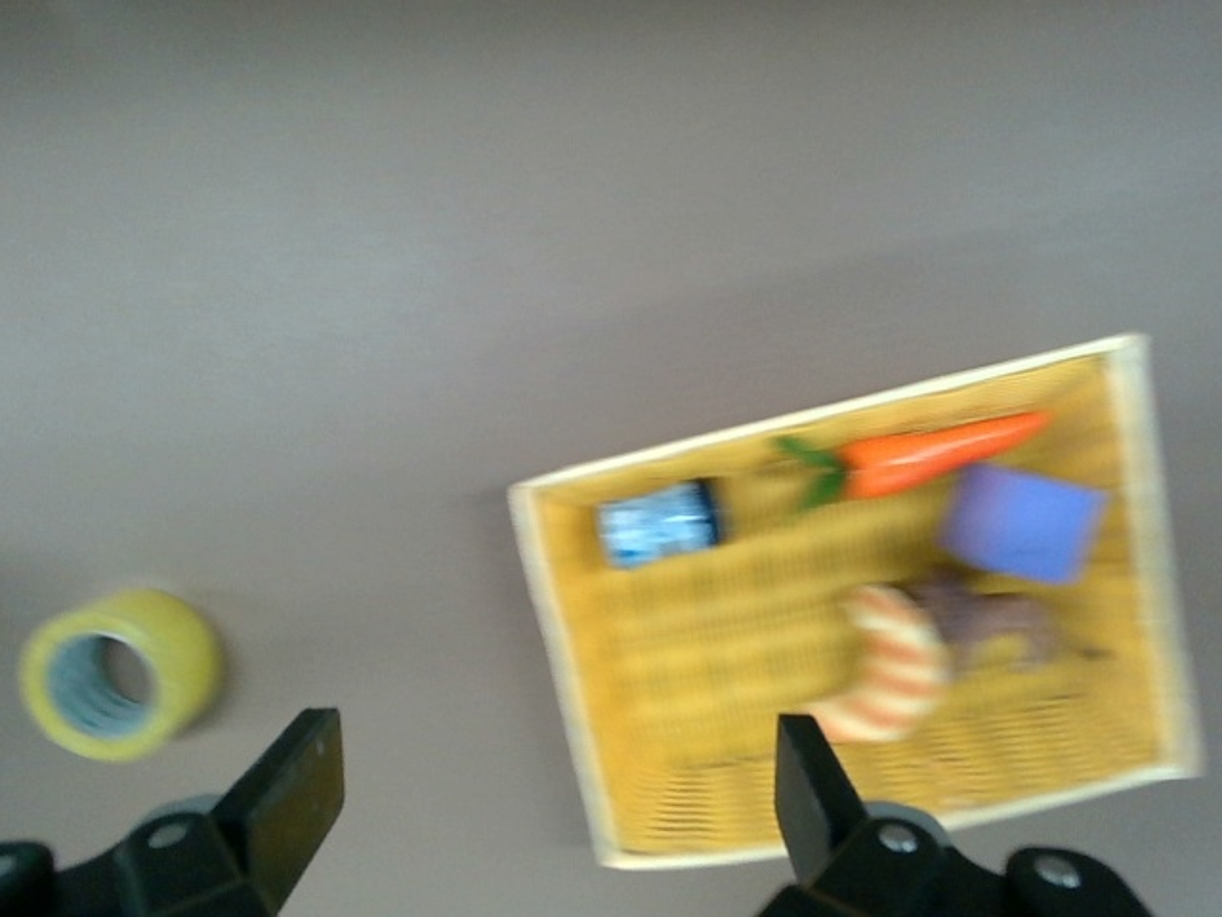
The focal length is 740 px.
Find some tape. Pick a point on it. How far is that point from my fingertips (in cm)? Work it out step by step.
Where the fingertips would meet: at (566, 730), depth ≈ 16.4 cm
Tape: at (73, 702), depth ≈ 52.9 cm
Ahead = object depth − fingertip depth = 52.9 − 16.4 = 36.5 cm
Right of the fingertips ≈ -38.1 cm
Down from the fingertips ≈ 11.4 cm
Distance = √(ahead² + right² + down²) = √(36.5² + (-38.1)² + 11.4²) = 54.0 cm
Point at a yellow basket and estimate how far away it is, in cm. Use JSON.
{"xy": [680, 654], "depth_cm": 54.1}
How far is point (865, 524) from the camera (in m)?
0.522
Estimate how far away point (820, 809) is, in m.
0.115
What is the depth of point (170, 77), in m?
0.504
